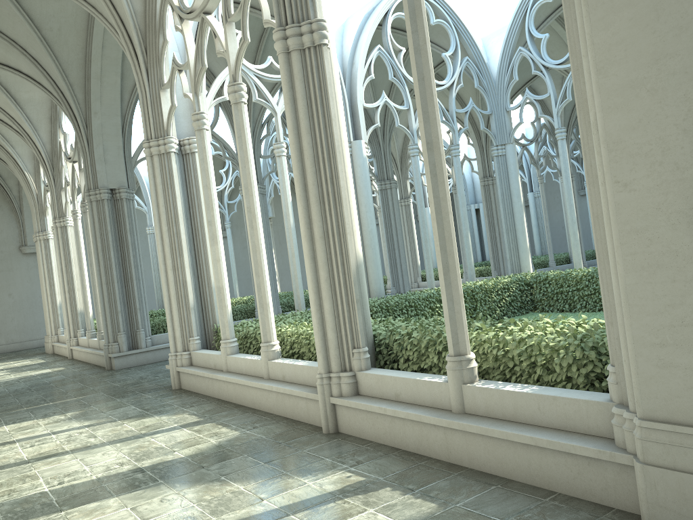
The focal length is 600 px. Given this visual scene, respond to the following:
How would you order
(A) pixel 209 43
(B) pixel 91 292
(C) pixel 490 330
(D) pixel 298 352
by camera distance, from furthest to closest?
1. (B) pixel 91 292
2. (A) pixel 209 43
3. (D) pixel 298 352
4. (C) pixel 490 330

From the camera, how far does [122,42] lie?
9.76 m

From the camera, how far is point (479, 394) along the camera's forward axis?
14.9 ft

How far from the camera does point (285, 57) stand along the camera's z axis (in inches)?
237

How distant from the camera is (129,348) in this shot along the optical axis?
13.7 m

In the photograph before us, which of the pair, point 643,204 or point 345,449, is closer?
point 643,204

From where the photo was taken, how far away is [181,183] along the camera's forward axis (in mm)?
9875

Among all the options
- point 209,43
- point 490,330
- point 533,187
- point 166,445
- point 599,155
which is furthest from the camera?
point 533,187

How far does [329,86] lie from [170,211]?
476cm

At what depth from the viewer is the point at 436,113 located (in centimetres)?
474

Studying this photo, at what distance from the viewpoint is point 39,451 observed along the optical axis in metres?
6.72

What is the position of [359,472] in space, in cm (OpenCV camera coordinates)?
(10, 167, 472)

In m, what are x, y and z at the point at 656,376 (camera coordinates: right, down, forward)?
(1.64, 0.62, 3.18)

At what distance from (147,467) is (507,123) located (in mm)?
11825

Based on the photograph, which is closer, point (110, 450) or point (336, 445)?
point (336, 445)

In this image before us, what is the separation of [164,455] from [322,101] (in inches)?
151

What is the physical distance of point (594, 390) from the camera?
4241 mm

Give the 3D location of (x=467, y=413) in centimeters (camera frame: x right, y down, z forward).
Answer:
(95, 119, 467)

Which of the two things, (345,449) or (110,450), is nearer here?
(345,449)

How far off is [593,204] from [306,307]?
13.8m

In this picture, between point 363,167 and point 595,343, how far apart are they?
816 cm

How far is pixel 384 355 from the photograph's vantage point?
20.3 ft

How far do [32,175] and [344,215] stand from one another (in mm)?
17659
